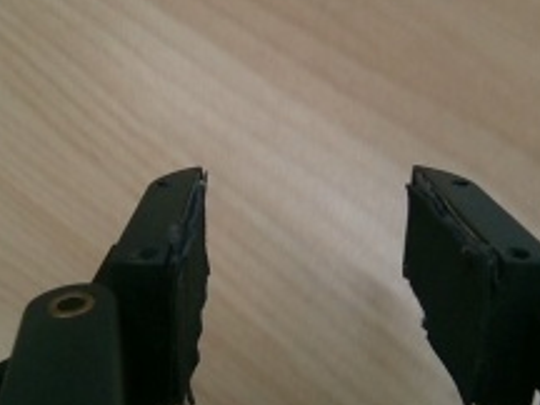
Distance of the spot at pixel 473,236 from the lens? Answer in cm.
Approximately 7.8 cm.
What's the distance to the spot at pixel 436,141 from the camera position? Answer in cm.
Looks like 15.8 cm.
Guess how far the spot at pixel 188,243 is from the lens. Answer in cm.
About 8.0 cm from the camera.
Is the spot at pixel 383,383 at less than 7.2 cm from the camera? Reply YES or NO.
NO
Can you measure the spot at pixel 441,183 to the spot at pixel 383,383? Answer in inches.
It's about 2.6 in.
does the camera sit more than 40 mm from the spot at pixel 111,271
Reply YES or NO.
YES
